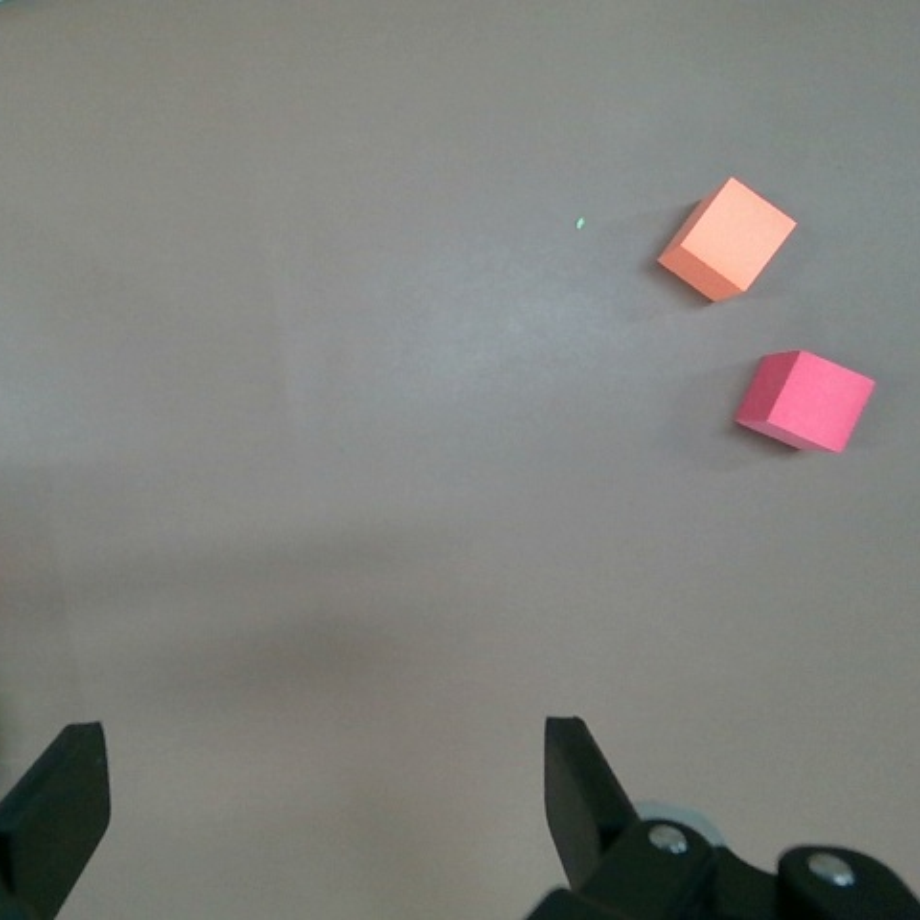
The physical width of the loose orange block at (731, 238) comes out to 6.7 cm.
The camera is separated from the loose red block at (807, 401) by 55.9 cm.
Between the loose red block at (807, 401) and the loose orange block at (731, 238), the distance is 13.7 cm.
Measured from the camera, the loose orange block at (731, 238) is 54.9 cm away.
